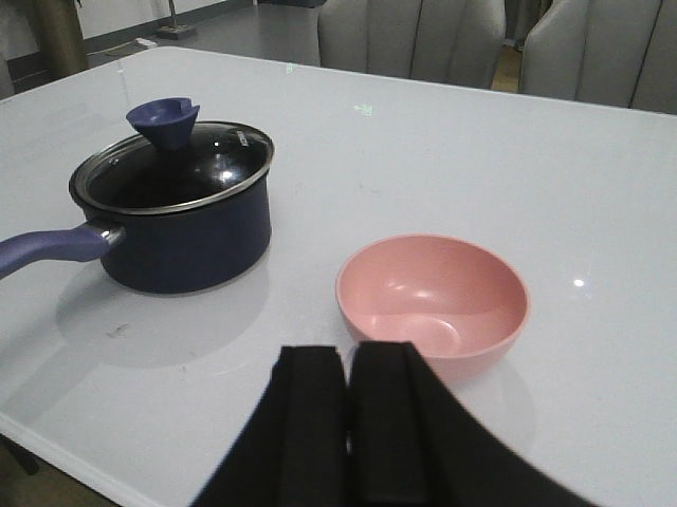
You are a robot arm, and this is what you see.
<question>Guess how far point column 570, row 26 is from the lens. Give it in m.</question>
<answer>1.092 metres, roughly.</answer>
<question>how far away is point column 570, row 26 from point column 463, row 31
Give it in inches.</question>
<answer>Roughly 9.2 inches in a straight line.</answer>
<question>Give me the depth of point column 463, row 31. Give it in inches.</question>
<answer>48.0 inches or so.</answer>
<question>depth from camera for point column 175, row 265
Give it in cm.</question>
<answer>43.4 centimetres from the camera.</answer>
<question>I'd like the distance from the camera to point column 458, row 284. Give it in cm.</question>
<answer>It's 42.0 centimetres away.</answer>
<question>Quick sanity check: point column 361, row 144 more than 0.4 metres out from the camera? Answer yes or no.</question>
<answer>Yes</answer>
